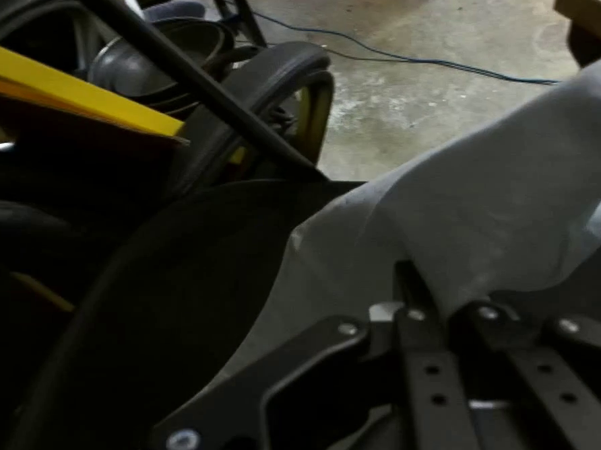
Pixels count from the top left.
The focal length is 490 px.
> how far is it the point near column 500, row 192 to the point near column 192, row 257
Answer in centimetres.
~31.2 centimeters.
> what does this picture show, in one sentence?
a black gripper is at a pale, sheet-like piece of material, with a wheel and other dark clutter off to the left on a bare floor.
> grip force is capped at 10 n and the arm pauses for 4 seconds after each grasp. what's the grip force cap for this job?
10 n
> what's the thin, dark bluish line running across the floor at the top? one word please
cable
> Find the depth of the point near column 500, row 192. Answer in centimetres.
~12.6 centimeters.
> Could you estimate how far the surface at column 530, row 209 is from the camera? Answer in centimetres.
~12.3 centimeters.
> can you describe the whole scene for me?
a black gripper with metal screws is at the bottom, up against a pale grey sheet of material that hangs over something dark. on the left there's a cluttered area with a black wheel or tire, a yellow bar and some other dark round things. behind it all is a bare concrete-looking floor with thin cables running across it.
